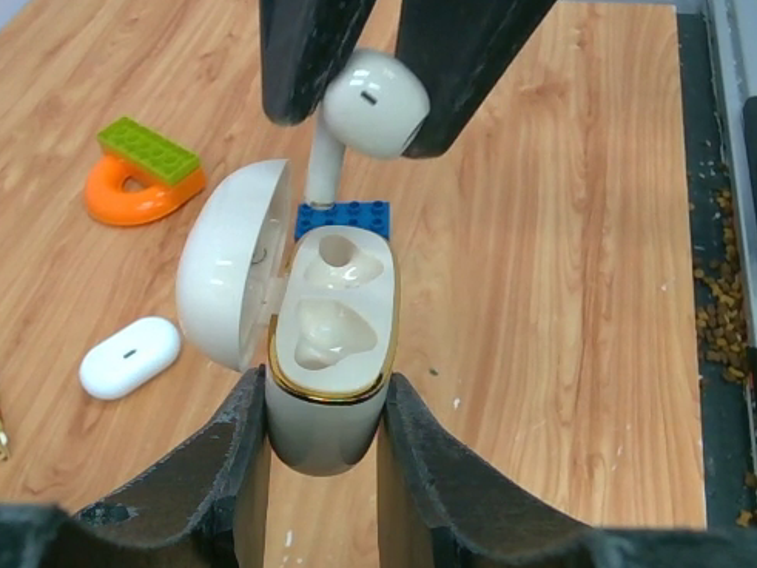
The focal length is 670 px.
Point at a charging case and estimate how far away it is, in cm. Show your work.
Pixel: (319, 300)
Edge pixels: (211, 194), (380, 410)
Size in pixels = sqrt((380 - 211)^2 + (410 - 194)^2) = 274 px
True size: about 4.8 cm
Depth = focal length * true size / size in pixels = 670 * 4.8 / 274 = 11.7 cm
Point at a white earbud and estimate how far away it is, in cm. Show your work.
Pixel: (373, 110)
Edge pixels: (321, 108), (390, 158)
Size in pixels = sqrt((390 - 321)^2 + (158 - 108)^2) = 85 px
True size: about 1.4 cm
Depth = focal length * true size / size in pixels = 670 * 1.4 / 85 = 11.0 cm
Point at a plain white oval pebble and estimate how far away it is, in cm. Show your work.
Pixel: (133, 354)
Edge pixels: (115, 333), (145, 382)
Size in pixels = sqrt((145 - 115)^2 + (382 - 333)^2) = 57 px
True size: about 3.8 cm
Depth = focal length * true size / size in pixels = 670 * 3.8 / 57 = 44.7 cm
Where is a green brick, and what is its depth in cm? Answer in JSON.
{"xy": [133, 141], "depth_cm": 54.0}
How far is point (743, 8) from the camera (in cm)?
63.0
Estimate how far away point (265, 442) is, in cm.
12.4
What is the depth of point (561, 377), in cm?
40.6
